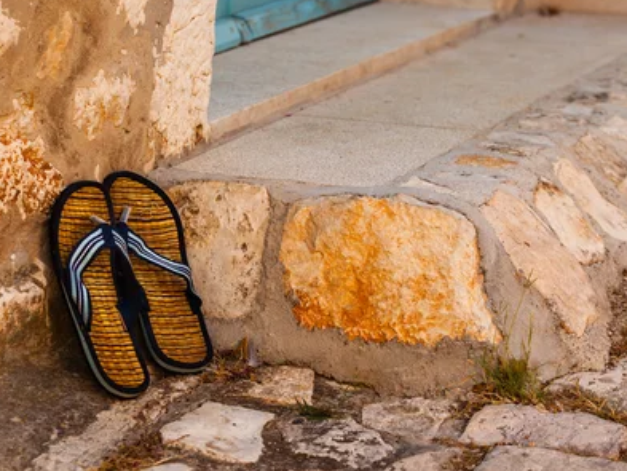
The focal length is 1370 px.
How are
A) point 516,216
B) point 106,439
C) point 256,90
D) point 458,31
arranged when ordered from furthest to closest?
point 458,31
point 256,90
point 516,216
point 106,439

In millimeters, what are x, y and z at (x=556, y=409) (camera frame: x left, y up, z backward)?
(-469, -337, -2677)

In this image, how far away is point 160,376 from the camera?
282cm

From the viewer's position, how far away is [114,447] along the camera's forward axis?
8.13ft

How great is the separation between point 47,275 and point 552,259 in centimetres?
107

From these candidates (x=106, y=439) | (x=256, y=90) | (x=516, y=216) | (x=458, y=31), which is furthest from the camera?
(x=458, y=31)

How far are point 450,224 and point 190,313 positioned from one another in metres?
0.59

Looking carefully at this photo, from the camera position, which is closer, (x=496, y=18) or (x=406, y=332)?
(x=406, y=332)

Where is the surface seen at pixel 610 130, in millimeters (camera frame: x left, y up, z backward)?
(-816, 290, -3792)

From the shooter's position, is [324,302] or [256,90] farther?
[256,90]

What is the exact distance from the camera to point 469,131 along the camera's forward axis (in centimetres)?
359

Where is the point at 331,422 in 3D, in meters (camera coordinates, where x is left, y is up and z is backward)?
(-0.03, -0.36, -2.64)

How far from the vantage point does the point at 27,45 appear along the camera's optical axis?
2638mm

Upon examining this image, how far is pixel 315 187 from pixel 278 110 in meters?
0.82

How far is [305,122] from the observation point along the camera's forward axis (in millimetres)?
3597

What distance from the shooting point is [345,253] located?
282 cm

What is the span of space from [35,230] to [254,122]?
0.96 meters

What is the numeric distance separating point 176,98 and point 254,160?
23 cm

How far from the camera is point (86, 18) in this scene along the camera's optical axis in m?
2.80

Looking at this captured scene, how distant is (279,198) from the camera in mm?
2907

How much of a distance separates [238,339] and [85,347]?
385mm

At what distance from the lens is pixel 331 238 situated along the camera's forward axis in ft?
9.27

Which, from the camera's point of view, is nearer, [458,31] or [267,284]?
[267,284]
